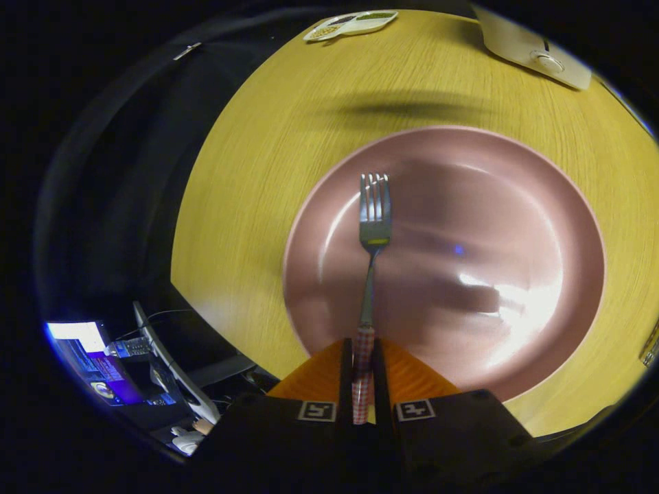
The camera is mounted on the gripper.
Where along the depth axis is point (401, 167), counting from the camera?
141 mm
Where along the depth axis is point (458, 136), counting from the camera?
108 mm
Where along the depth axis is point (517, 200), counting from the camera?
105 mm
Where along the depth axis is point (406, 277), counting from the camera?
142 mm
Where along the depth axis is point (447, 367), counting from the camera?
122 mm
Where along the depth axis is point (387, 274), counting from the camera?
147 mm
